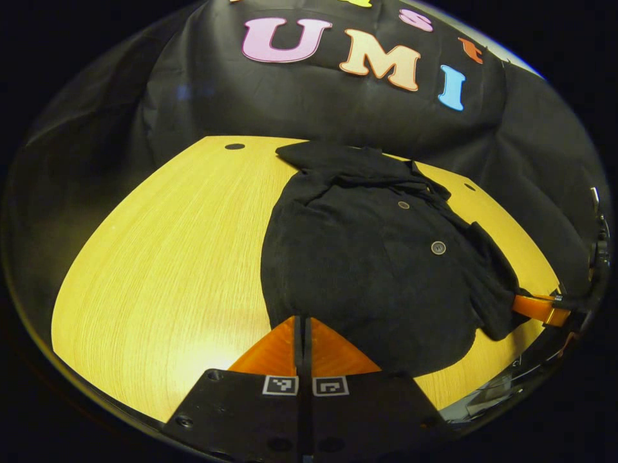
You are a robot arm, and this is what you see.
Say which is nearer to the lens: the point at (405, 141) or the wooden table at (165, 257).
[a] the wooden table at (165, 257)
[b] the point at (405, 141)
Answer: a
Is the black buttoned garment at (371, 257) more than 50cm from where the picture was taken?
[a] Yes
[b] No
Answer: b
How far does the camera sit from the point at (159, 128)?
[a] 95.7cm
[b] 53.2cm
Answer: b
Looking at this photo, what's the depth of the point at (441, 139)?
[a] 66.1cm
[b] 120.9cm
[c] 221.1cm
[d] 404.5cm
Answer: a
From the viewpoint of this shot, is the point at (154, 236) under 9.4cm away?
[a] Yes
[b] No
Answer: b
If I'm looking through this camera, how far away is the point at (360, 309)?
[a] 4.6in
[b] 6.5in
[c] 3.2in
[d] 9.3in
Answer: b
